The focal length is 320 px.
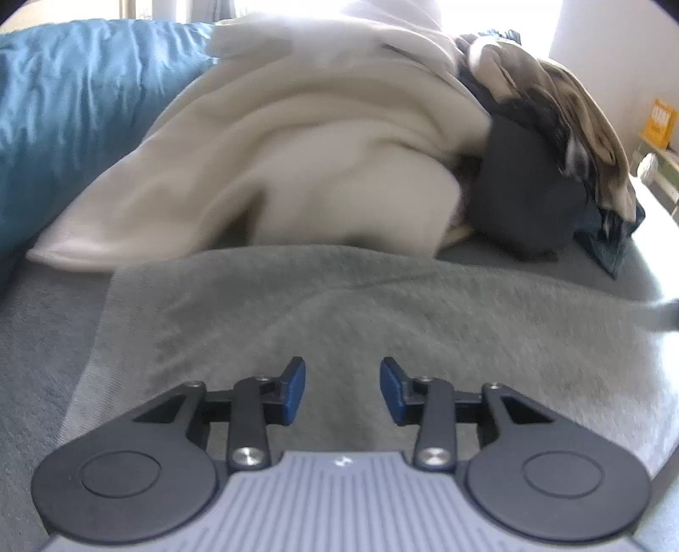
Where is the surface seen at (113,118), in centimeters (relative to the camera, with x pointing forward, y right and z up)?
(27.4, -28.3, 22.2)

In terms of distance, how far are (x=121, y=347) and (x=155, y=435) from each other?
0.420 feet

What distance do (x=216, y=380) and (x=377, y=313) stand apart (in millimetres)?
113

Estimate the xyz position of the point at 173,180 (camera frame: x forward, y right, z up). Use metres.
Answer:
(0.270, -0.166, 0.115)

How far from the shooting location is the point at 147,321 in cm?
17.0

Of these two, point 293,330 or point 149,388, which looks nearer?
point 149,388

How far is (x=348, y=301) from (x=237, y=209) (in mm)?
108

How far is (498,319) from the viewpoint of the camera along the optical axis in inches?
8.59

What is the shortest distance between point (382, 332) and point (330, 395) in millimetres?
55

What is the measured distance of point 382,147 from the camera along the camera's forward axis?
25.0cm

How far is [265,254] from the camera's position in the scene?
20.9 centimetres

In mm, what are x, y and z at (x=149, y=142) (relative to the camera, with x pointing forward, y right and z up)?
(282, -216, 173)

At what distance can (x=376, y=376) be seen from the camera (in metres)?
0.190

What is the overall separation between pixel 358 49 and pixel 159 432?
260 mm

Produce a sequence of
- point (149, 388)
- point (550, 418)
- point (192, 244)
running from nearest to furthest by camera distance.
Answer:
1. point (550, 418)
2. point (149, 388)
3. point (192, 244)

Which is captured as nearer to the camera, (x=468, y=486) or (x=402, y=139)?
(x=468, y=486)

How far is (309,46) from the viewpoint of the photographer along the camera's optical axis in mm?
191

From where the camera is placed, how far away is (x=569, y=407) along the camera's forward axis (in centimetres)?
17.9

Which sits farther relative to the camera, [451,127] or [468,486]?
[451,127]

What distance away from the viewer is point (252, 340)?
0.622 ft

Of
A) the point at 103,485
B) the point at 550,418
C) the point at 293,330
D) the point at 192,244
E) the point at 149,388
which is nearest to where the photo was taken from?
the point at 103,485

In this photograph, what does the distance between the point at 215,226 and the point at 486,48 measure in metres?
0.306

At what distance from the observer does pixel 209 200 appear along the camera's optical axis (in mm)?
258
